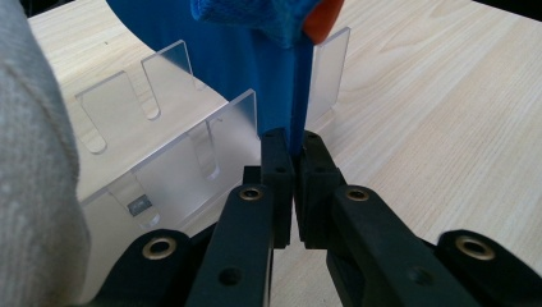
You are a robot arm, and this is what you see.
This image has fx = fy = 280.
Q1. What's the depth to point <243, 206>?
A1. 2.8 inches.

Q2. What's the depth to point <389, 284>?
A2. 1.9 inches.

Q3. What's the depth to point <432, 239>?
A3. 6.1 inches.

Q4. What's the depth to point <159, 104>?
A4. 7.6 inches.

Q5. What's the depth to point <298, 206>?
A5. 3.6 inches.

